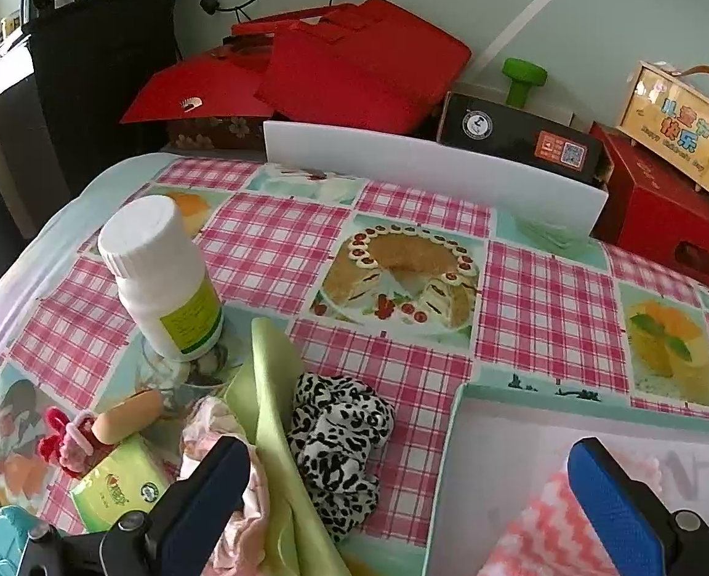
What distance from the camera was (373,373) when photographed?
0.231 m

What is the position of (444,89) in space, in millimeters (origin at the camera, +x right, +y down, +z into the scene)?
(94, -232, 385)

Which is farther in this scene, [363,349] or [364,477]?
[363,349]

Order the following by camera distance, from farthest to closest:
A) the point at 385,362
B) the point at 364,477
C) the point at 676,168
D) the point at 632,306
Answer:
1. the point at 676,168
2. the point at 632,306
3. the point at 385,362
4. the point at 364,477

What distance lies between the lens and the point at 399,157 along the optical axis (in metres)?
0.396

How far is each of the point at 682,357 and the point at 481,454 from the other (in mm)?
215

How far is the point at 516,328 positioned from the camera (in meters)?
0.252

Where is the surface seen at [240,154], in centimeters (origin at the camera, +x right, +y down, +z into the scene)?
(-19.8, -22.9, 59.8)

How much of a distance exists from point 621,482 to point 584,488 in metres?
0.017

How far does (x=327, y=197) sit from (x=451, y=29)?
0.437 metres

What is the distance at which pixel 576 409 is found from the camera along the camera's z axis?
0.182 metres

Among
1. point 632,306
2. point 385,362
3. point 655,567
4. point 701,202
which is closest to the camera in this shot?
point 655,567

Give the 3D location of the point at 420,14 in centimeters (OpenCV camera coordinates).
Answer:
(9.1, -47.7, 52.1)

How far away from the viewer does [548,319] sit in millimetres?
257

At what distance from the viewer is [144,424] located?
0.181 metres

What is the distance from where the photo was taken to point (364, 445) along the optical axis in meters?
0.169

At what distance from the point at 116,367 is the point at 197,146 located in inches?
20.38

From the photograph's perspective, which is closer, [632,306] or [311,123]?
[632,306]

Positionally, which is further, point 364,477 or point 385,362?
point 385,362

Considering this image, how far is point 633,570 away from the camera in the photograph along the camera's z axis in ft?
0.157

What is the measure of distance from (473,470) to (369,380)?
0.084 m

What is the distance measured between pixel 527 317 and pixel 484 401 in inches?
3.76

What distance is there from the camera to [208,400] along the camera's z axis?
0.188 metres
